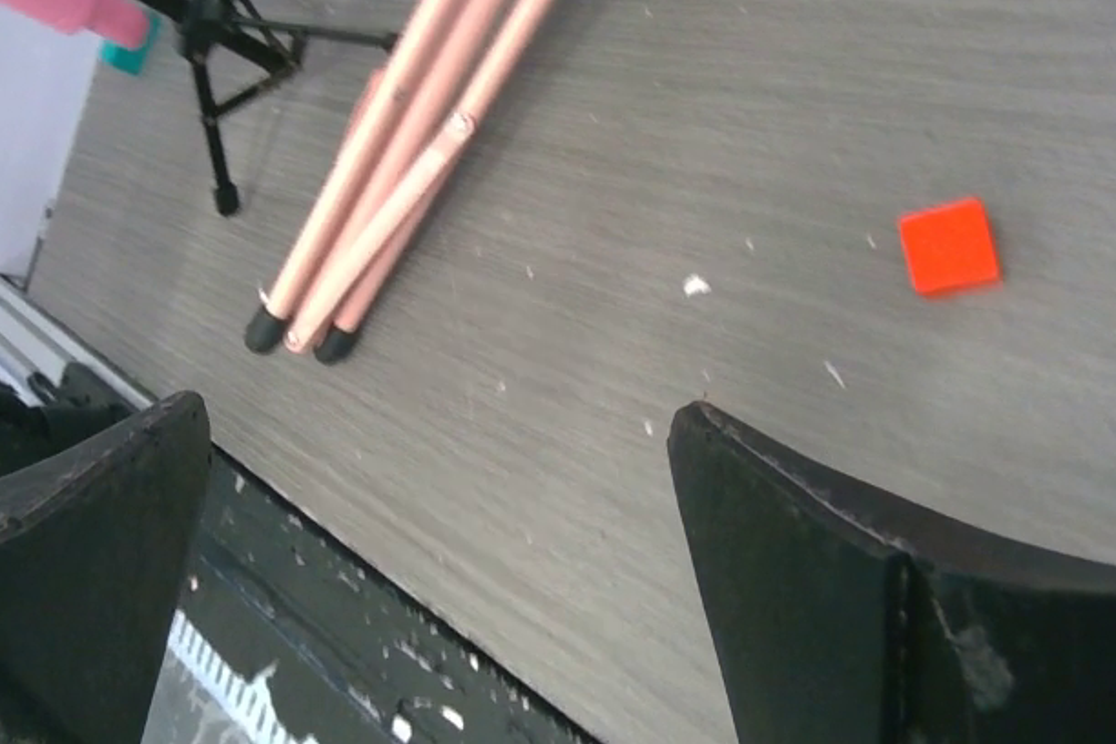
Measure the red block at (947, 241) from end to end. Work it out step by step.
True size ≈ 2.9 cm
Opposite edges: (938, 205), (960, 292)
Apparent size = sqrt((960 - 938)^2 + (292 - 205)^2) = 90 px
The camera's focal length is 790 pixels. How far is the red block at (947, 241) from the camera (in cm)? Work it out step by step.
Depth = focal length * true size / apparent size = 790 * 2.9 / 90 = 25.5 cm
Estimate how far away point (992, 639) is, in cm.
6.2
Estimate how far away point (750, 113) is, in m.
0.326
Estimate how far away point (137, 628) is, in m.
0.117
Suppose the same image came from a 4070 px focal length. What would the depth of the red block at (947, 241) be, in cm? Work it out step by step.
Depth = focal length * true size / apparent size = 4070 * 2.9 / 90 = 131.1 cm
